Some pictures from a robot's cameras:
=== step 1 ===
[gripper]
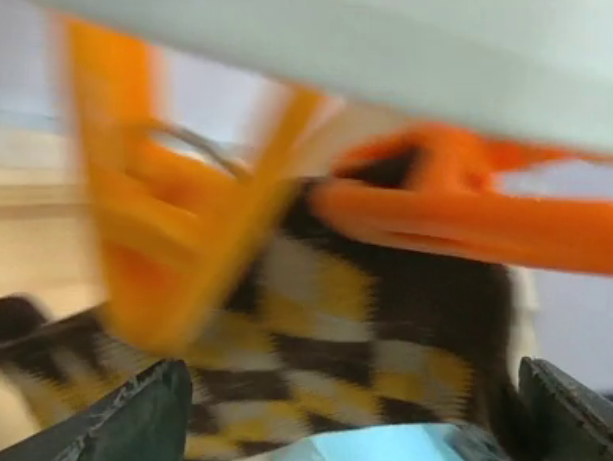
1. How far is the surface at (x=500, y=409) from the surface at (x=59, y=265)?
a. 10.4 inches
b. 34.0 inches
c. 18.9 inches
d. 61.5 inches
c
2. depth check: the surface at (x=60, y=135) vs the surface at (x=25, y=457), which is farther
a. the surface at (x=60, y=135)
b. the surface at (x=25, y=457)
a
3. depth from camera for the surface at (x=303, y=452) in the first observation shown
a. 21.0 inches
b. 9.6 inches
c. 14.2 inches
a
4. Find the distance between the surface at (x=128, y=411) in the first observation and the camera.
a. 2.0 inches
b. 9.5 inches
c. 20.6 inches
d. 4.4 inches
d
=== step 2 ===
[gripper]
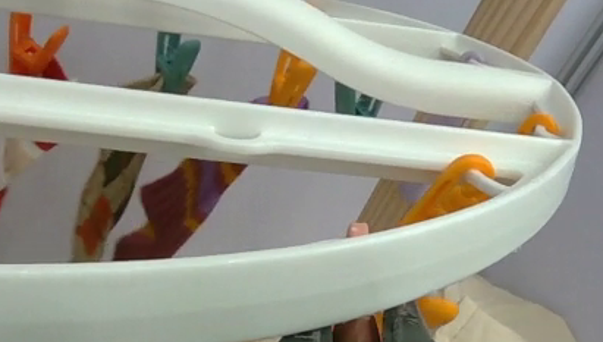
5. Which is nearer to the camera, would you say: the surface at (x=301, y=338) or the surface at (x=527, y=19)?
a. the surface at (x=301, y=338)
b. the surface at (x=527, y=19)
a
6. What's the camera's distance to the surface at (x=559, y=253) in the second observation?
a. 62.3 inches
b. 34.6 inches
b
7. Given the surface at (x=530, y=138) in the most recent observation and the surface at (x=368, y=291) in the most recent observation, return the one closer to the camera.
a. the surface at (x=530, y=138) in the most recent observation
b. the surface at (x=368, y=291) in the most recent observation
b
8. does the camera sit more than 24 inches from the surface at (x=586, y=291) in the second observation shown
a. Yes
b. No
a
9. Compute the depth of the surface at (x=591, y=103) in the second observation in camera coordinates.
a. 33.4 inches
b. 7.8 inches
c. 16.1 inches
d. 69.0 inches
a
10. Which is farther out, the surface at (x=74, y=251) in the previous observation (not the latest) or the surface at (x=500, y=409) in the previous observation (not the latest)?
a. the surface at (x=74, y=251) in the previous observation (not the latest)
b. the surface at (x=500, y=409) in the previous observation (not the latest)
a
